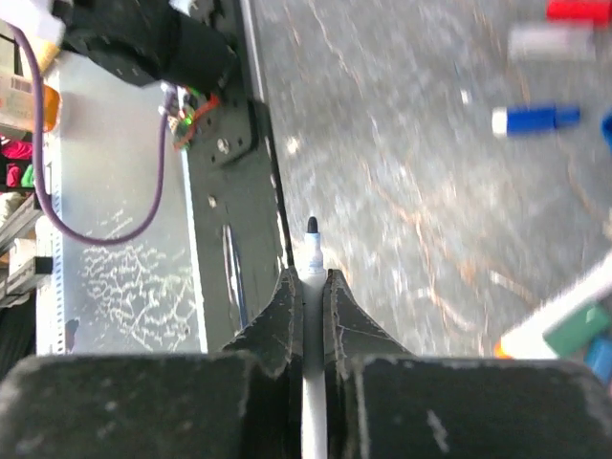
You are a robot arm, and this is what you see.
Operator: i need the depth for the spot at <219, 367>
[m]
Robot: Approximately 0.034 m.
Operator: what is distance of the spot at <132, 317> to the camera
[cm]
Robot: It's 49.0 cm away.
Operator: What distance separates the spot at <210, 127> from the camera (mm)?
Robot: Roughly 406 mm from the viewpoint.
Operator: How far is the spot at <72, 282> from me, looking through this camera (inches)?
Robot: The camera is 24.3 in from the spot at <72, 282>.
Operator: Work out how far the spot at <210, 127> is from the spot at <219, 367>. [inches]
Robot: It comes to 15.6 in.
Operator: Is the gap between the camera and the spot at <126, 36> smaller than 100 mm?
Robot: No
